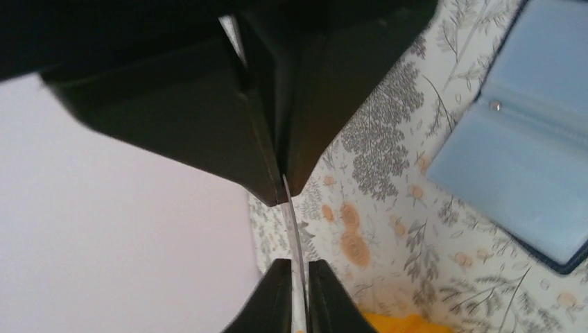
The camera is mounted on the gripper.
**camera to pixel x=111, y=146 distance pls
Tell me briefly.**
Depth: 0.420m.

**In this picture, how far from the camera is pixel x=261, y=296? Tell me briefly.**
I'd estimate 0.068m.

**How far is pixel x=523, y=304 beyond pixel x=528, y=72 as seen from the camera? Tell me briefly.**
Pixel x=523, y=304 is 0.037m farther back.

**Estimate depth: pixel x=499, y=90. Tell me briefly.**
The camera is 0.201m from pixel x=499, y=90.

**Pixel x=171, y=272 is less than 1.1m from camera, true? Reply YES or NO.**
YES

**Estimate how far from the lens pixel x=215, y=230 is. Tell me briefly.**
0.541m, roughly.

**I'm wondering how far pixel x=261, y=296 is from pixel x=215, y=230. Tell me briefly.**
It's about 0.500m.

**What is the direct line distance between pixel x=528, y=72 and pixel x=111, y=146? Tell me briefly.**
Around 0.469m, point to point.

